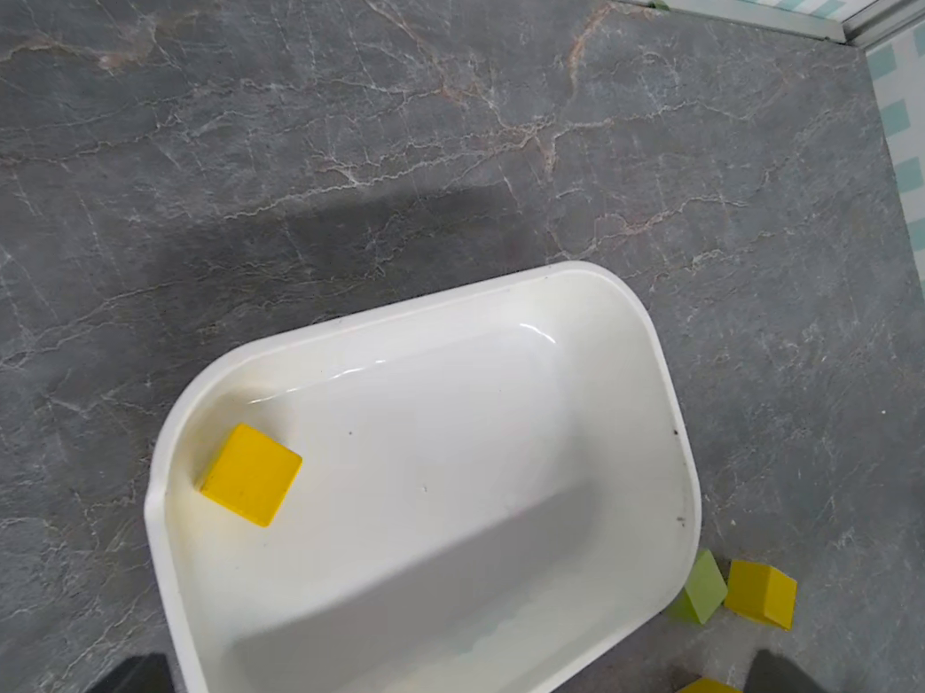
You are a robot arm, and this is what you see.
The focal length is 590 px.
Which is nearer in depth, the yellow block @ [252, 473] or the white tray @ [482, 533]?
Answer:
the yellow block
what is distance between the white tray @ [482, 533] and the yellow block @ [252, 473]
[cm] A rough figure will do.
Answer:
13 centimetres
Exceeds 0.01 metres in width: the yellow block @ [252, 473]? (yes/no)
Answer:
yes
